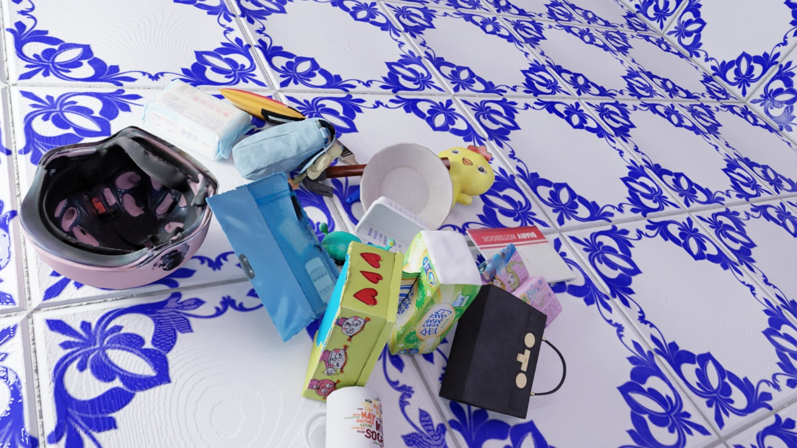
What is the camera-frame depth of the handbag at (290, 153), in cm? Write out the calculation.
Edges: (234, 164), (335, 139)
Real span parallel to the image plane ≈ 18.8 cm
Span in the image = sqrt((335 - 234)^2 + (164 - 139)^2) = 104 px
Focal length ≈ 570 px
Distance = focal length * real span / span in the image = 570 * 18.8 / 104 = 103.0 cm
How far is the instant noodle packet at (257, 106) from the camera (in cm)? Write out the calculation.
Edges: (219, 89), (302, 120)
Real span parallel to the image plane ≈ 17.1 cm
Span in the image = sqrt((302 - 219)^2 + (120 - 89)^2) = 89 px
Distance = focal length * real span / span in the image = 570 * 17.1 / 89 = 109.5 cm
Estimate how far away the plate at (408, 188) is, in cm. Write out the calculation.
Edges: (359, 186), (452, 186)
Real span parallel to the image plane ≈ 17.8 cm
Span in the image = 452 - 359 = 93 px
Distance = focal length * real span / span in the image = 570 * 17.8 / 93 = 109.1 cm
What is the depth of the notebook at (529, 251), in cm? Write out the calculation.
Edges: (467, 233), (575, 275)
Real span parallel to the image plane ≈ 23.4 cm
Span in the image = sqrt((575 - 467)^2 + (275 - 233)^2) = 116 px
Distance = focal length * real span / span in the image = 570 * 23.4 / 116 = 115.0 cm
